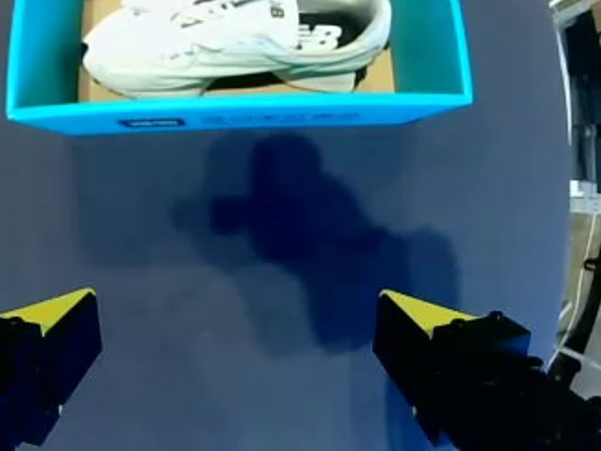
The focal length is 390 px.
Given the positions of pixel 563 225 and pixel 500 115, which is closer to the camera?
pixel 500 115

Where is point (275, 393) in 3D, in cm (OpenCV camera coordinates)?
(-2.3, 20.5, 44.1)

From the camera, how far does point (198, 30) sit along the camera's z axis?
27.6 cm

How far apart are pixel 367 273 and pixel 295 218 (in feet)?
0.351

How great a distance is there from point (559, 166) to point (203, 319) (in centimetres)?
53.0

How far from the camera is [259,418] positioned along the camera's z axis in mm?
442

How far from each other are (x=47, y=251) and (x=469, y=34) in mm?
582

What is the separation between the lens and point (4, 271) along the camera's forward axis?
359mm

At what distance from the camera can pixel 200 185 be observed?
0.390m

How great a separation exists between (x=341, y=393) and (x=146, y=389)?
235 millimetres

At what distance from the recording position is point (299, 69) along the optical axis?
323mm

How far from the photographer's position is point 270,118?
1.098 feet

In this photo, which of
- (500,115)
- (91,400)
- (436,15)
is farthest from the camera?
(500,115)

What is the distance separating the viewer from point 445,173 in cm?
44.4

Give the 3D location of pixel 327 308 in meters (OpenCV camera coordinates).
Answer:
(0.032, 0.095, 0.436)

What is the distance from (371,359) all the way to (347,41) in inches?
14.33

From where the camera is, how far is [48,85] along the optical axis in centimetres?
27.6

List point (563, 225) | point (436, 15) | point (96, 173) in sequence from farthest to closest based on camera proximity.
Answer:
point (563, 225) > point (96, 173) > point (436, 15)

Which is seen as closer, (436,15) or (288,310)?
(436,15)

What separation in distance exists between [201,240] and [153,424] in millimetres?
252

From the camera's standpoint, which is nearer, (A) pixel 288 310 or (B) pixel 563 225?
(A) pixel 288 310

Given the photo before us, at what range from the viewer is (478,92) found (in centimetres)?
44.2

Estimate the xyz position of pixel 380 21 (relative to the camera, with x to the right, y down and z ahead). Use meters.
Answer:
(0.071, -0.163, 0.282)
